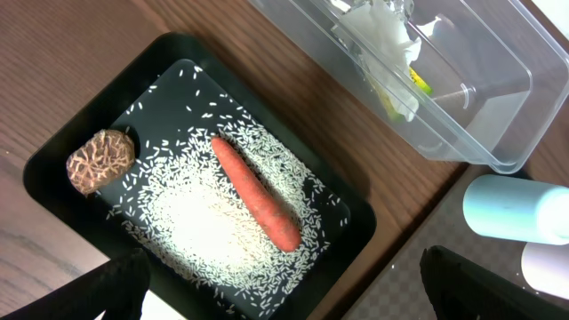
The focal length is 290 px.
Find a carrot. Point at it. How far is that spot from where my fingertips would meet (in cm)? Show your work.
Where the fingertips would meet: at (282, 263), depth ~ 9.5 cm
Carrot: at (273, 219), depth ~ 27.7 cm
Forward = object depth - fingertip depth = 27.7 - 9.5 = 18.2 cm
Right of the fingertips ~ -1.1 cm
Down from the fingertips ~ 2.2 cm
Distance = sqrt(forward**2 + right**2 + down**2) = sqrt(18.2**2 + (-1.1)**2 + 2.2**2) = 18.4 cm
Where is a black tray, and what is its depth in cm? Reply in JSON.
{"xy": [82, 212], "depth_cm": 26.6}
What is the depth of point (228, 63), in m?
0.30
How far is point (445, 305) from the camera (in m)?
0.08
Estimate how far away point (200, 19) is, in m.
0.30
